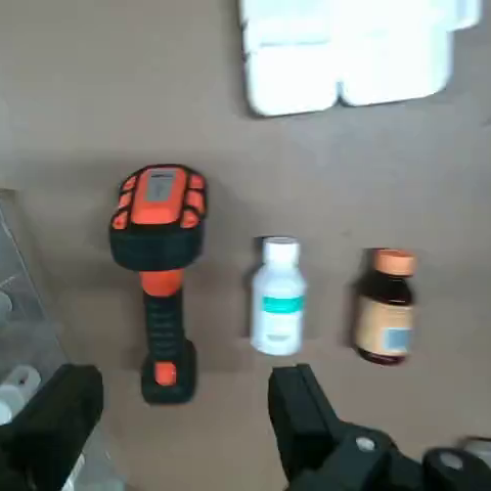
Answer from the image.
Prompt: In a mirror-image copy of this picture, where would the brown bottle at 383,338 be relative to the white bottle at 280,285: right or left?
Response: left

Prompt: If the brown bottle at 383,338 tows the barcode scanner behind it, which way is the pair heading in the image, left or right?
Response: right

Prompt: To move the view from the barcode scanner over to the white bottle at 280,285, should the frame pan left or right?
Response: right

